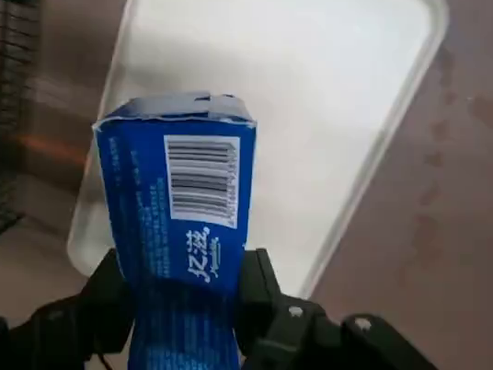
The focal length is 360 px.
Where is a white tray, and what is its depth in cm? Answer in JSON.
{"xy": [323, 38], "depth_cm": 30.7}
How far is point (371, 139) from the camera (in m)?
0.33
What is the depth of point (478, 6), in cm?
29.4
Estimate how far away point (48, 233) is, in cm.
38.2
